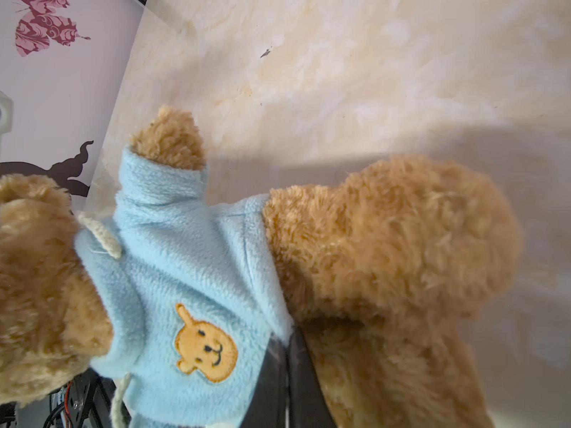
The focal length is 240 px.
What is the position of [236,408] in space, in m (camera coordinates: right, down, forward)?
(-0.020, 0.076, 0.104)

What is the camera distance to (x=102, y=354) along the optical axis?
0.428 feet

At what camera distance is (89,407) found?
348 mm

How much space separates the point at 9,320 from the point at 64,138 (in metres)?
0.648

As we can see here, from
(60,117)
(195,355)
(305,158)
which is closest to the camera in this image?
(195,355)

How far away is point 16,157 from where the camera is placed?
53.0 cm

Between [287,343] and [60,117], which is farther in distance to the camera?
[60,117]

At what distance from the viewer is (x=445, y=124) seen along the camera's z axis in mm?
139

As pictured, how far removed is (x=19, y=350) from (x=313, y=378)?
15.6 cm

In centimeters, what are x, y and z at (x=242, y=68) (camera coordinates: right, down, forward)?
(-5.1, -16.2, 27.8)

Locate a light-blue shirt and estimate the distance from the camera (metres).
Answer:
[176,266], 0.108 metres

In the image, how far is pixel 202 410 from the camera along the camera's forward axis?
11.3 centimetres

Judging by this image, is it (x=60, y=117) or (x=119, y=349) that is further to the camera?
(x=60, y=117)

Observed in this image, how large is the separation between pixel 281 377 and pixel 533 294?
4.64 inches

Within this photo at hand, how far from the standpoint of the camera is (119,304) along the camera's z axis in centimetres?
11.5

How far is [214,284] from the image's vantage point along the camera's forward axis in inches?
4.03

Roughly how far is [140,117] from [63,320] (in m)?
0.429

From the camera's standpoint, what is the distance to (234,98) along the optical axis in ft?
0.905
